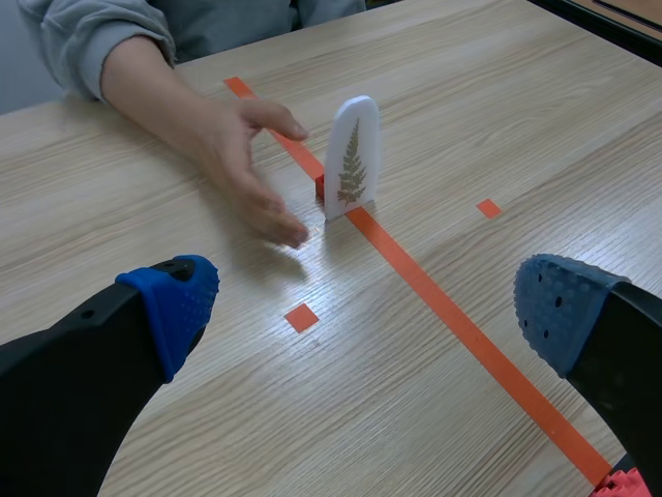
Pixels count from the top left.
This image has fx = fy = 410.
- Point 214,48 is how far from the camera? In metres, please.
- 0.59 metres.
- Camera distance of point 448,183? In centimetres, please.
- 42 centimetres.
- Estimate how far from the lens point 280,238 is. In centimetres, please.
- 34 centimetres.
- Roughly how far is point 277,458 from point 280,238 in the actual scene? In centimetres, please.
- 17 centimetres.
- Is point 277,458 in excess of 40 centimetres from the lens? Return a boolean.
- False
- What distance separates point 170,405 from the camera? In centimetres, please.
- 28 centimetres.
